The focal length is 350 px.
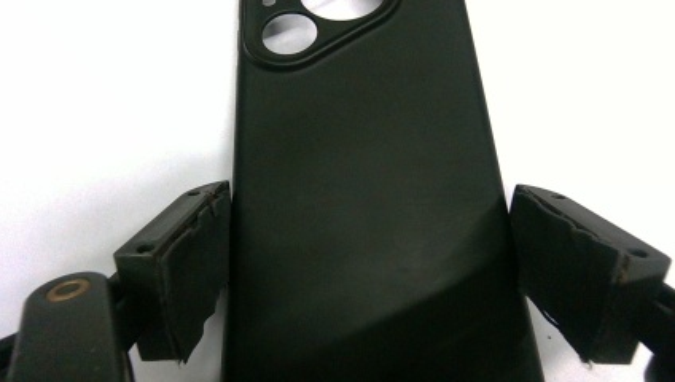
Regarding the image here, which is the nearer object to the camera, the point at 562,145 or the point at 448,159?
the point at 448,159

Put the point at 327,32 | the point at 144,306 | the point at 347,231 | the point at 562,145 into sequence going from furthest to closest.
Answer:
1. the point at 562,145
2. the point at 327,32
3. the point at 347,231
4. the point at 144,306

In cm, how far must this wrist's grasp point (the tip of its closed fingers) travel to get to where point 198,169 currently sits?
6.2

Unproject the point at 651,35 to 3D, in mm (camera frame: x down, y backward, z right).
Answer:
(-64, -141, 128)

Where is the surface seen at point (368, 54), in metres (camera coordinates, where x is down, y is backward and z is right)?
(-0.041, -0.104, 0.009)

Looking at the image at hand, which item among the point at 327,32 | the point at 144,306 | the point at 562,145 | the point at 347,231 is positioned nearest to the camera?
the point at 144,306

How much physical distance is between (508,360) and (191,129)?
4.80 inches

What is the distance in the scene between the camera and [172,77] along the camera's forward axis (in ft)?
0.440

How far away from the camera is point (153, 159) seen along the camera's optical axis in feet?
0.407

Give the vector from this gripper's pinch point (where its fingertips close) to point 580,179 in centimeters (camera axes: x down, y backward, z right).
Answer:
(-1.2, -0.9, 7.7)

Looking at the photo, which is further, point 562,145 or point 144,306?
point 562,145

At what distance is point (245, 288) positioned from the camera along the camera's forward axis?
8.6cm

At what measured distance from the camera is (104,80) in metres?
0.133

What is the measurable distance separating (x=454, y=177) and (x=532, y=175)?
5.2cm

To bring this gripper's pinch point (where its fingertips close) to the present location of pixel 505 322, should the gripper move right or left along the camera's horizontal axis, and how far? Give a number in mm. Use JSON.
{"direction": "right", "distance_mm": 29}

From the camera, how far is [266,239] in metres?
0.086

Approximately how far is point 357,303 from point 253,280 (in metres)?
0.026

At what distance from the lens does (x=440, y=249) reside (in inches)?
3.36

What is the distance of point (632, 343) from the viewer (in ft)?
0.198

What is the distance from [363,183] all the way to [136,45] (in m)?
0.116

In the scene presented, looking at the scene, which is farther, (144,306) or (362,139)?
(362,139)

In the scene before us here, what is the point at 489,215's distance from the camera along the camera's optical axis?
86 millimetres

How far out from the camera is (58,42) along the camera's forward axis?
5.43 inches

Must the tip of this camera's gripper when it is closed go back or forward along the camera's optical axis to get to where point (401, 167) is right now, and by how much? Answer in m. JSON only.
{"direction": "back", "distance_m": 0.024}

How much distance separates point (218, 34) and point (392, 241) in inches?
4.44

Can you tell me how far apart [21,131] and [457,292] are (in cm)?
15.8

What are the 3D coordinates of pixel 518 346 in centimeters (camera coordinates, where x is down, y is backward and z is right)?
(3.5, -7.9, 4.1)
